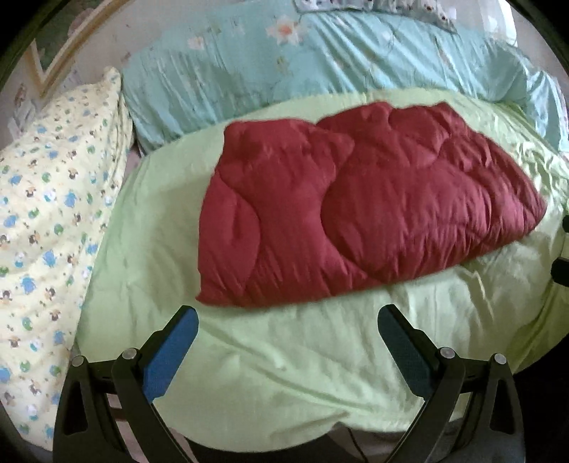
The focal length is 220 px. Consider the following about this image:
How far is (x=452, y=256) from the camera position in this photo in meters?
0.22

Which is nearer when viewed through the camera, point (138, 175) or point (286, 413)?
point (286, 413)

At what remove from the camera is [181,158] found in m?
0.64

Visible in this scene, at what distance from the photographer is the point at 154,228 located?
0.48 meters

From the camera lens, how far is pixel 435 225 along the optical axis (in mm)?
207

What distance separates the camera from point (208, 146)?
2.036ft

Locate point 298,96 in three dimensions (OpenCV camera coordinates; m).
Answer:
(0.040, -0.445, 0.609)

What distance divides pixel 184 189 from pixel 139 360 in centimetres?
55.1

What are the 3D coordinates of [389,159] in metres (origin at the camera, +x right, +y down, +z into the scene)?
(0.140, -0.105, 0.268)

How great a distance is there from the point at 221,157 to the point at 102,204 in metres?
0.47

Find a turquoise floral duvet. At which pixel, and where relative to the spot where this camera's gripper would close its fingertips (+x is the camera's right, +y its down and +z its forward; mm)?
[320,67], offset (101, -534, 387)

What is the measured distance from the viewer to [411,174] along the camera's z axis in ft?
0.80

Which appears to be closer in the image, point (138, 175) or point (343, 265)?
point (343, 265)

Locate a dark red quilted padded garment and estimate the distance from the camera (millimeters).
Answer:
(355, 210), 237 millimeters

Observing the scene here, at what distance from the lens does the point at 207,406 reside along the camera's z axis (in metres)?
0.23

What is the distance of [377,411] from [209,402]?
0.22 metres

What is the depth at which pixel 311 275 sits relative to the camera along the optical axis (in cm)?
23.6

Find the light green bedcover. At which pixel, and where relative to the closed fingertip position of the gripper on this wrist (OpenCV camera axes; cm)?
(292, 360), offset (0.8, 12.2, 12.3)

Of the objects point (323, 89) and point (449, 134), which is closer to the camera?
point (449, 134)

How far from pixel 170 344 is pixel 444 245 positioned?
0.883 feet

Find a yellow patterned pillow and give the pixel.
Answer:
(49, 213)
